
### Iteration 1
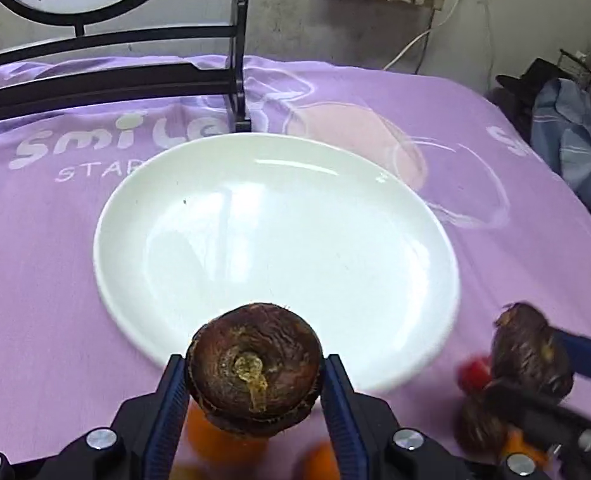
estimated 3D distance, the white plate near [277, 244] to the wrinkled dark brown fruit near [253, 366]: 19.0 centimetres
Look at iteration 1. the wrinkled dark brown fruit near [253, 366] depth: 10.5 centimetres
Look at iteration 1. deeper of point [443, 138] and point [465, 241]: point [443, 138]

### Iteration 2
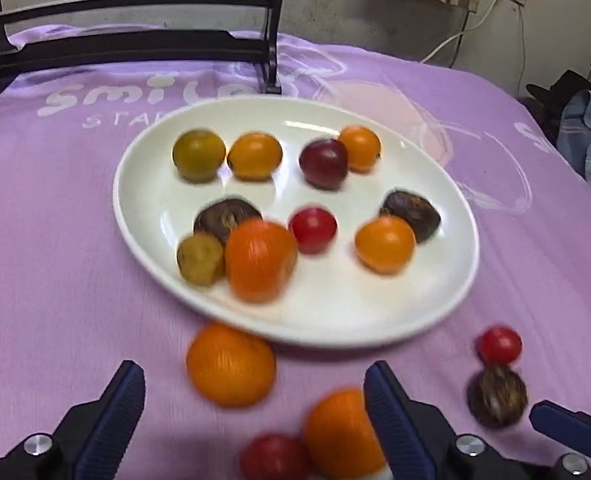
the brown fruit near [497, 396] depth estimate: 18.9 centimetres
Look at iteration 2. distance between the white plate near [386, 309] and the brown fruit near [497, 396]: 8.7 centimetres
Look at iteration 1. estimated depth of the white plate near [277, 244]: 29.3 centimetres
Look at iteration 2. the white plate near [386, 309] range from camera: 23.2 centimetres
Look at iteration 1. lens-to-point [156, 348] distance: 18.4 centimetres
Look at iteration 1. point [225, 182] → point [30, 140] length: 23.6 centimetres
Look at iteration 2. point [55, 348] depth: 17.6 centimetres
